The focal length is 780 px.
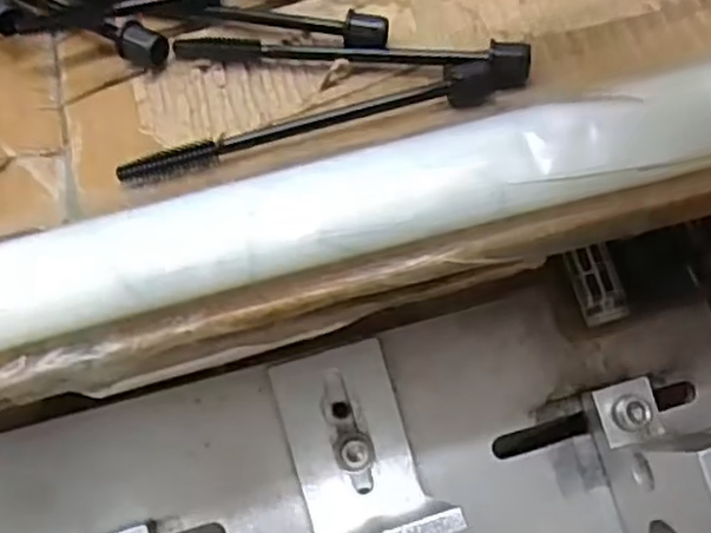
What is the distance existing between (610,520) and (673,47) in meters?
0.152

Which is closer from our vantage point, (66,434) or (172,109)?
(172,109)

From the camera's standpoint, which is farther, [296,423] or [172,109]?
[296,423]

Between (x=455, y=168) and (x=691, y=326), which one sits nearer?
(x=455, y=168)

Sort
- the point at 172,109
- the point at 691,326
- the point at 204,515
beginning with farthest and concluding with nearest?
1. the point at 691,326
2. the point at 204,515
3. the point at 172,109

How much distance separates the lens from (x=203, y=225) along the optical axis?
182 millimetres

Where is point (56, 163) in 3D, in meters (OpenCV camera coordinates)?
(-0.080, -0.028, 0.212)

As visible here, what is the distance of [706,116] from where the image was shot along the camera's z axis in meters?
0.194

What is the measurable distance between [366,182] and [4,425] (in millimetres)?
155

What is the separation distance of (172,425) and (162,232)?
95 mm

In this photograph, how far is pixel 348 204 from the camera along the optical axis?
0.604ft

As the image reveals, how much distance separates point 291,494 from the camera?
0.252 meters

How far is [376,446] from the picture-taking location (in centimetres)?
25.3

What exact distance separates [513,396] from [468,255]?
9.1 centimetres

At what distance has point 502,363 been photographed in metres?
0.268

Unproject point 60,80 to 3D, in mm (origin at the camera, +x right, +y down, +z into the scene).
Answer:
(-84, -53, 225)

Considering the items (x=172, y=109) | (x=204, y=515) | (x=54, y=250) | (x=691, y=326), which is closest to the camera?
(x=54, y=250)

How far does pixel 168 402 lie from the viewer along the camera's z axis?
0.841 ft

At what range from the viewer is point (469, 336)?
26.9 cm

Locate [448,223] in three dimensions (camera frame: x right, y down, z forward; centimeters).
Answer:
(2.2, -1.0, 18.7)

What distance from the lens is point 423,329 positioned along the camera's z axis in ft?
0.878

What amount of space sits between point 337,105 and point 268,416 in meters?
0.104
